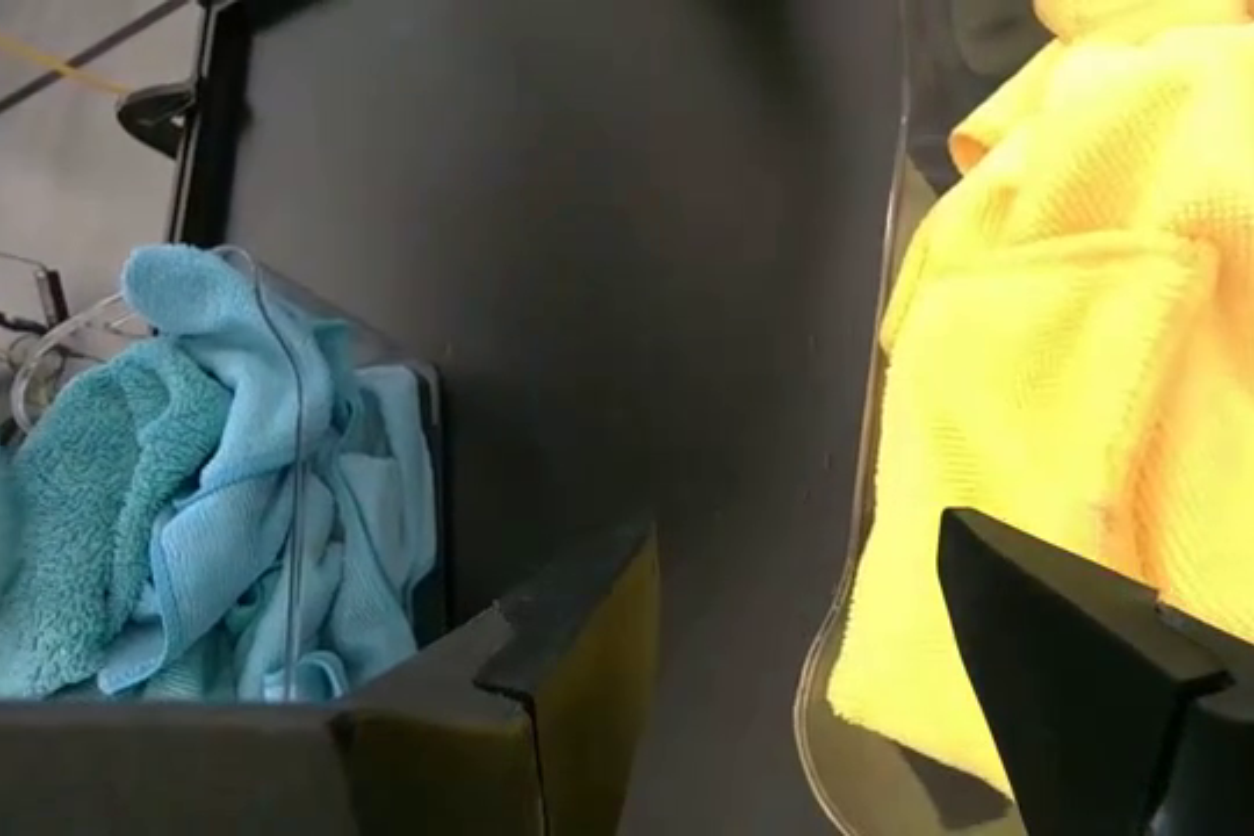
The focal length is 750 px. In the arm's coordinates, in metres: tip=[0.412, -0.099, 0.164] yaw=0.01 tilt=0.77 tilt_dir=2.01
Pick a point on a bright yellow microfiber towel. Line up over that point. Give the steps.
Bright yellow microfiber towel: at (1176, 335)
Where the gripper would land: (887, 600)
Error right in the picture ≈ 0.059 m
Error up in the picture ≈ 0.038 m
Picture right, in the arm's axes = (cos(yaw), sin(yaw)) = (cos(0.01), sin(0.01)) = (1.000, 0.010)
Picture up, in the arm's axes = (-sin(yaw), cos(yaw)) = (-0.010, 1.000)
Move = error right · picture right + error up · picture up = 0.059 · (1.000, 0.010) + 0.038 · (-0.010, 1.000) = (0.059, 0.039) m
Goal = tip + move = (0.412, -0.099) + (0.059, 0.039) = (0.471, -0.060) m
Distance to move = √(0.059² + 0.039²) = 0.071 m
Lined up before moving (within 0.02 m)? 0.071 ≥ 0.02, so no
